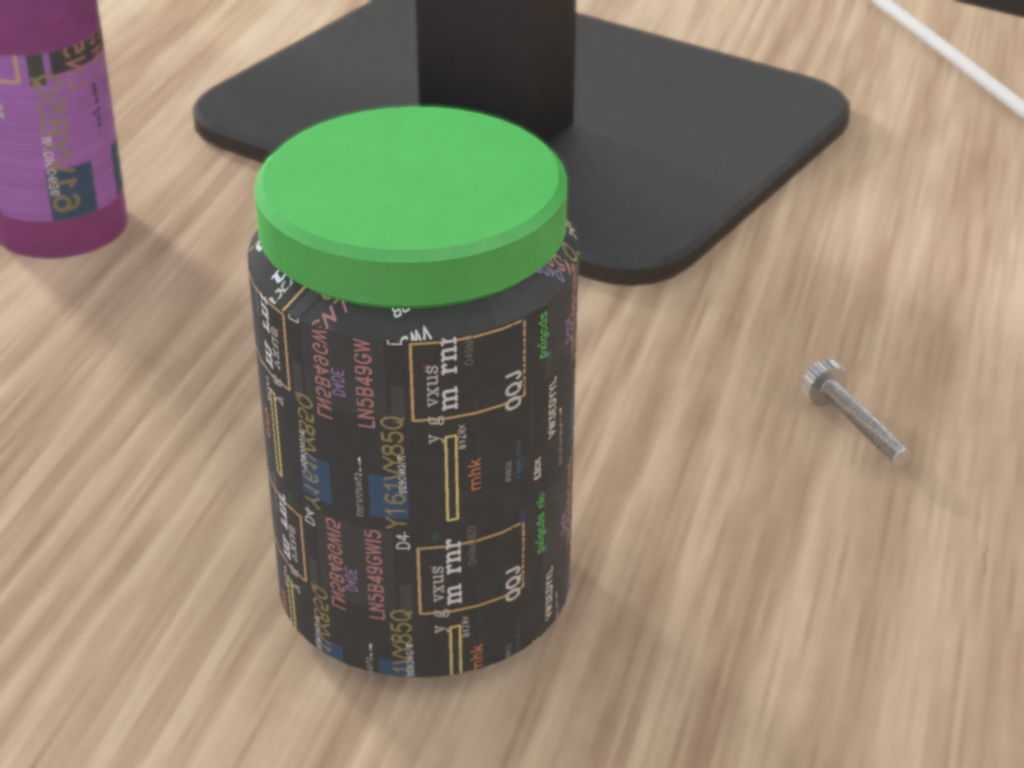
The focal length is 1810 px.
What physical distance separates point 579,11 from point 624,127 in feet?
0.431

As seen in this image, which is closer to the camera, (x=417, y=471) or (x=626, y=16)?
(x=417, y=471)

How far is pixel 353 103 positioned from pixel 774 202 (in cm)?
16.9

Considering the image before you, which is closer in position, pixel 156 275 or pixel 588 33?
pixel 156 275

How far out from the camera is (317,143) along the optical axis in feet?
1.403

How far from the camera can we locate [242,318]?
0.599 meters

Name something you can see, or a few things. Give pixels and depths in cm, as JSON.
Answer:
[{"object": "jar", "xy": [417, 385], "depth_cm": 40.3}]

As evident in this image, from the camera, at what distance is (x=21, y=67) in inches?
23.15

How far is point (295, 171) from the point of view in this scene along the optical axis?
41.7cm

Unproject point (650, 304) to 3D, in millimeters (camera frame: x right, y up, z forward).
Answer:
(46, 27, 607)

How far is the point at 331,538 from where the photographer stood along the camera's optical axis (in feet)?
1.429

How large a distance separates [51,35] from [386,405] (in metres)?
0.246

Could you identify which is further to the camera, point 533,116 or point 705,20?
point 705,20

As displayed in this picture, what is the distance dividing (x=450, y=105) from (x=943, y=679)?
12.59 inches

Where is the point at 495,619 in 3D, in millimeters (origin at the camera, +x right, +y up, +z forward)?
(-4, -59, 450)

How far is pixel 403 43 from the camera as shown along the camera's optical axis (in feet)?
2.463

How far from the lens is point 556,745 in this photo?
44.4 cm

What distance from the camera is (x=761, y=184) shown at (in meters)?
0.655
